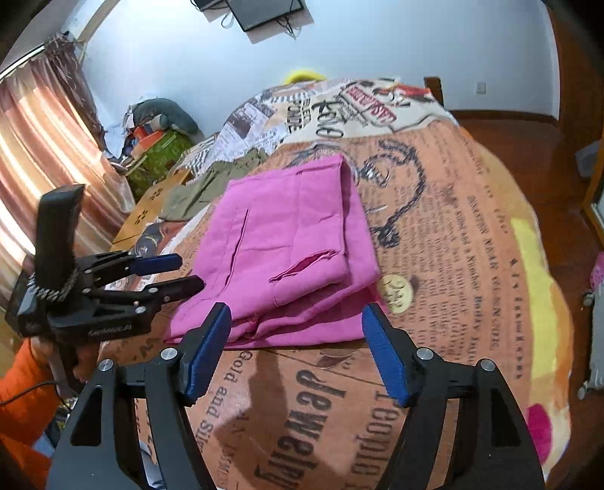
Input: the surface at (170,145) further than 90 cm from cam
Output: yes
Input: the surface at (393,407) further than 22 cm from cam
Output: no
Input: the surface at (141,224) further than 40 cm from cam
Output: yes
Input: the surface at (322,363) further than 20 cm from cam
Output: no
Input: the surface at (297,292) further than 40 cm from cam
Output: no
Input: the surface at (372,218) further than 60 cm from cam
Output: no
